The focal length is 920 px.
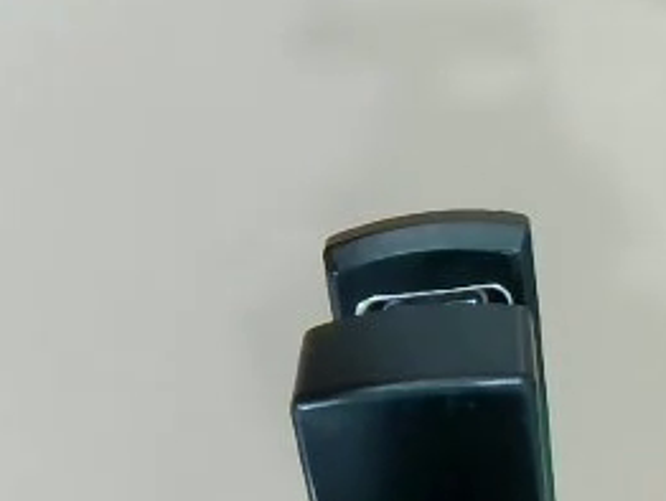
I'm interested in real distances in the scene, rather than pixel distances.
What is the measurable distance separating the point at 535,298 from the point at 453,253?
15 millimetres

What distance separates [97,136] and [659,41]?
228 mm

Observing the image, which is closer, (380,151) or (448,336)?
(448,336)

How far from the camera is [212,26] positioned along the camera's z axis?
1.181 feet

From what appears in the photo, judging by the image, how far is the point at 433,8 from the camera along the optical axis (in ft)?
1.125

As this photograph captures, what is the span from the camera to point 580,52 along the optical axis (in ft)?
1.103

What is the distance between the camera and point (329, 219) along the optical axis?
36.8cm

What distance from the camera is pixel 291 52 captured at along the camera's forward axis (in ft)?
1.170

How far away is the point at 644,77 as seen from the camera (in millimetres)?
333

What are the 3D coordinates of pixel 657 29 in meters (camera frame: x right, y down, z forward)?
(0.121, -0.086, 0.328)

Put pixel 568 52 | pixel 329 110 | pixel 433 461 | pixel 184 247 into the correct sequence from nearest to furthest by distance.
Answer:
pixel 433 461
pixel 568 52
pixel 329 110
pixel 184 247

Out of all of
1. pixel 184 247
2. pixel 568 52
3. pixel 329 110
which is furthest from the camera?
pixel 184 247

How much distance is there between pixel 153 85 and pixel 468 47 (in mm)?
127

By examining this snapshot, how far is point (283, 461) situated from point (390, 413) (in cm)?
30.7

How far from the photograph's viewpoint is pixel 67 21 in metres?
0.371

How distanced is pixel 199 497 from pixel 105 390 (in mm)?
65

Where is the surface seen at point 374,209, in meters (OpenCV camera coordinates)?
(0.016, -0.016, 0.364)

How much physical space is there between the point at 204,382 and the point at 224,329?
1.05 inches

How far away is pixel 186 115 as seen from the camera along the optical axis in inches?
14.57

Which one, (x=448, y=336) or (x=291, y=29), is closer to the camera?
(x=448, y=336)

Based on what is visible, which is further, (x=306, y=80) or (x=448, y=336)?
(x=306, y=80)

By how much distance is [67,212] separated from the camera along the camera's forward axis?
15.29 inches

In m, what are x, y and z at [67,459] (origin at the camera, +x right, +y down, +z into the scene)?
(-0.126, 0.096, 0.416)
